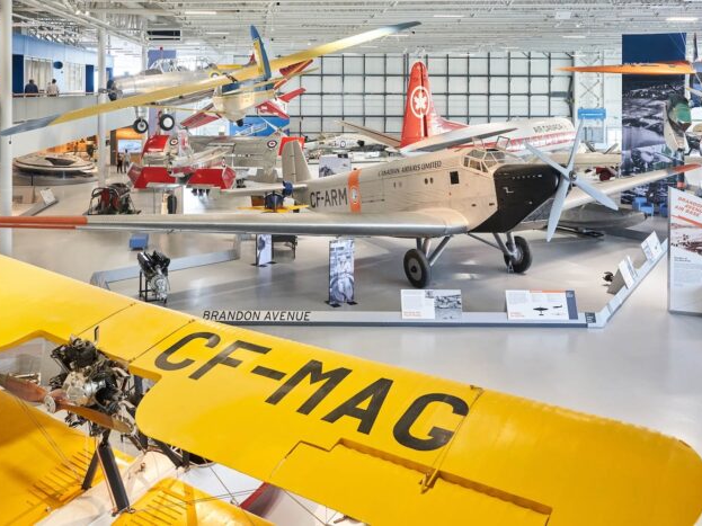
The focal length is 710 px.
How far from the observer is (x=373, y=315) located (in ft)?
35.9

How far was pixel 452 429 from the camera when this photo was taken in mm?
3308

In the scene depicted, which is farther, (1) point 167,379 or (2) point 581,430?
(1) point 167,379

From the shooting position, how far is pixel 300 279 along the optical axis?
13949 millimetres

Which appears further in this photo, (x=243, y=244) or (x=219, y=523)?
(x=243, y=244)

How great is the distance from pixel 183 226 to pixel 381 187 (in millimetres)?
4881

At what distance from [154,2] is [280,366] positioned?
68.5ft

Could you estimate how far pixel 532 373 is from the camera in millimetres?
8920

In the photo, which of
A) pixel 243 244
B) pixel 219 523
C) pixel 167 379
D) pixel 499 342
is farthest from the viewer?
pixel 243 244

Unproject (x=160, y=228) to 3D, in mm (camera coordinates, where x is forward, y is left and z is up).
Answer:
(10753, 2934, 538)

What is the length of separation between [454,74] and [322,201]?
36476 mm

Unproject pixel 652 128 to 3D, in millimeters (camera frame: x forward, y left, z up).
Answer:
(20693, -8571, 3817)

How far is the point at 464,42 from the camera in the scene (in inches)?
1487

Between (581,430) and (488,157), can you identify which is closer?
(581,430)

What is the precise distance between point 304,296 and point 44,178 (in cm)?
2170

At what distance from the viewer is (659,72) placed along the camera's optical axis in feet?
62.8

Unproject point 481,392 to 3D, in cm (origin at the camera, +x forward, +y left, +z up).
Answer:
(360, -65, -65)

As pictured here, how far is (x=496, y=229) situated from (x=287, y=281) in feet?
13.4

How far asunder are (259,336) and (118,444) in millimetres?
2833

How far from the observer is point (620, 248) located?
1734 centimetres

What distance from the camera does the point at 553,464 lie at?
3.00 m

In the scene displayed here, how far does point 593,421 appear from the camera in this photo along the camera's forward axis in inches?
129

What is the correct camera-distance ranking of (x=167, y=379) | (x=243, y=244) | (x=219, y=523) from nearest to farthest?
1. (x=167, y=379)
2. (x=219, y=523)
3. (x=243, y=244)
